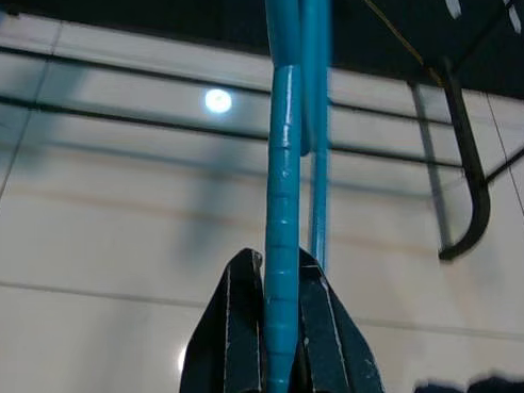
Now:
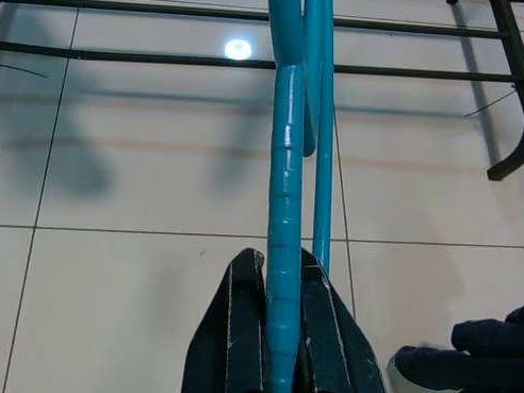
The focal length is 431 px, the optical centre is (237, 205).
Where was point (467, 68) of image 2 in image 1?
[424, 152]
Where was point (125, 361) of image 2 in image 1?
out of view
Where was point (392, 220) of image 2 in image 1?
[344, 297]
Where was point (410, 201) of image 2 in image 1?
[363, 278]
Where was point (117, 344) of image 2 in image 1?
out of view
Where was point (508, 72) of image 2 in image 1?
[459, 159]
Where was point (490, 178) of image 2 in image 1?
[441, 260]
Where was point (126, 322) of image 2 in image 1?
[55, 392]
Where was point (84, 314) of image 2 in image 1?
[10, 381]
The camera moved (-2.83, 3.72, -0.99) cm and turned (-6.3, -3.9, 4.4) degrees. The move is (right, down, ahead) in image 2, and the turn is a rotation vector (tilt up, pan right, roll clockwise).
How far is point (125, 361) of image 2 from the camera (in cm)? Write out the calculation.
In image 1: out of view, so can't triangulate
Estimated depth ≈ 68.9 cm
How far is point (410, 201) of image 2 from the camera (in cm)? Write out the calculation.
In image 1: (363, 278)
Lens distortion: small
Without the rotation = (363, 278) rotated by (6.3, 3.9, -4.4) degrees = (397, 220)
Shift in y = 220 - 201 = 19 px
Pixels from centre = 220 - 205 = 15 px
Depth = (focal length × move down - pixels from centre × move ahead) / shift = (431 × 3.72 - 15 × (-0.99)) / 19 = (1603.32 - (-14.85)) / 19 = 1618.17 / 19 = 85.2 cm
